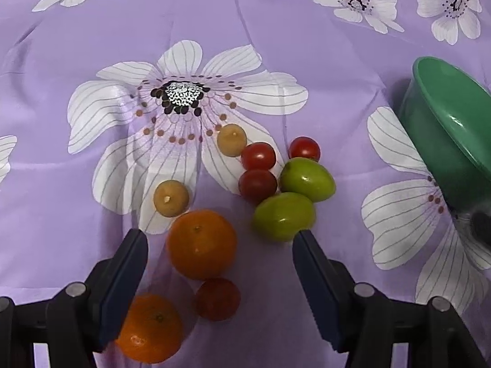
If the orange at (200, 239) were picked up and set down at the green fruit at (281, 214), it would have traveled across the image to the right.
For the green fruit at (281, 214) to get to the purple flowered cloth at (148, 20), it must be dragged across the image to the left.
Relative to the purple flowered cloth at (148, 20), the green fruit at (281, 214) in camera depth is closer.
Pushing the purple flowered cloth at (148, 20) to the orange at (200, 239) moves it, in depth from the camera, closer
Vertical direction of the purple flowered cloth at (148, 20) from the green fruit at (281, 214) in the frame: up
